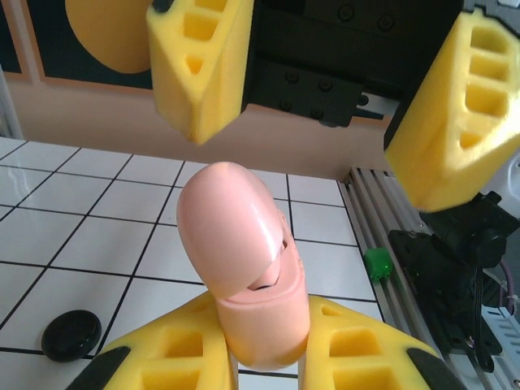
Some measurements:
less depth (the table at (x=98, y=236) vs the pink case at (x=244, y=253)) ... The pink case
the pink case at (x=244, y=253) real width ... 0.9 inches
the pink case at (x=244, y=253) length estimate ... 1.8 inches
